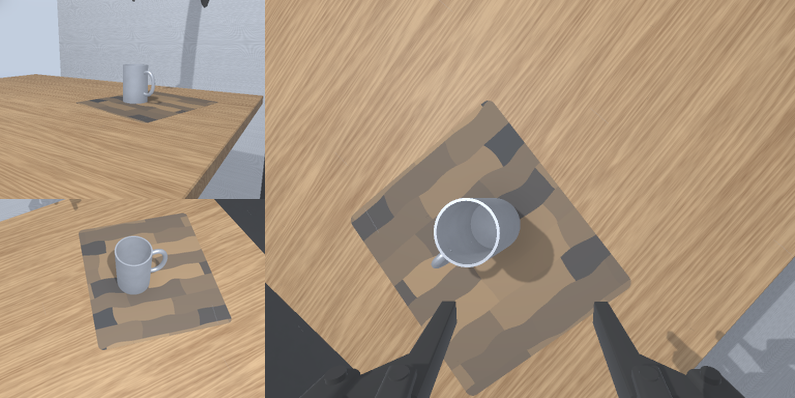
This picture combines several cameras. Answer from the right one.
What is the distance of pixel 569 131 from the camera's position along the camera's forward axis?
0.413 metres

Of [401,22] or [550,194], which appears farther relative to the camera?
[401,22]

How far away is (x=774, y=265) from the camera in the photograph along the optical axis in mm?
372

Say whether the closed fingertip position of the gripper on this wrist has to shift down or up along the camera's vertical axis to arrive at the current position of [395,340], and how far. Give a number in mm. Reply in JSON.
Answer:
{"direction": "down", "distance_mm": 167}

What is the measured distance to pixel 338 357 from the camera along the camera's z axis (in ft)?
4.209

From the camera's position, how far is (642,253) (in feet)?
1.304

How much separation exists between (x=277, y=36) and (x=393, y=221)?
35.4 centimetres

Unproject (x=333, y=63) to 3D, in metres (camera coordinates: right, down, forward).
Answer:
(-0.299, -0.206, 0.472)

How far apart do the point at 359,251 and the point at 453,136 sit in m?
0.224

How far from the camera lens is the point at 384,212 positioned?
458 mm

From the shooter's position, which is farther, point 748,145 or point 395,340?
point 395,340

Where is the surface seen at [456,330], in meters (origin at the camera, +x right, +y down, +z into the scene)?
(-0.104, 0.187, 0.440)

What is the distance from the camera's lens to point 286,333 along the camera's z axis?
132.5cm

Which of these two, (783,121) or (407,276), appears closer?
(783,121)

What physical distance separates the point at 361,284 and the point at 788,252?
573 mm

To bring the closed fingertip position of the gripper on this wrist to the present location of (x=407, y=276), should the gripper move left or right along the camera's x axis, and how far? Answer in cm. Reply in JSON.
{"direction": "left", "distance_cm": 17.8}

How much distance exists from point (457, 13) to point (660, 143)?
33.4cm

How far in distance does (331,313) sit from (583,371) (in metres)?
0.385

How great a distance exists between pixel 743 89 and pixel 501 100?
0.305m

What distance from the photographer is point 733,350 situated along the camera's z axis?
636 millimetres

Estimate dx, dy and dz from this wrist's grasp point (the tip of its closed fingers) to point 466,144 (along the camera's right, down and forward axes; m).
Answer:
(-0.088, -0.118, 0.325)

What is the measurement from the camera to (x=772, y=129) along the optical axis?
0.372 meters

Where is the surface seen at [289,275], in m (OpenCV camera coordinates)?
(-0.378, 0.121, 0.486)

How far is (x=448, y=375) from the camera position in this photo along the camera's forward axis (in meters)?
0.442

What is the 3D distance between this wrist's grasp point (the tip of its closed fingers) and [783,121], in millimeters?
422
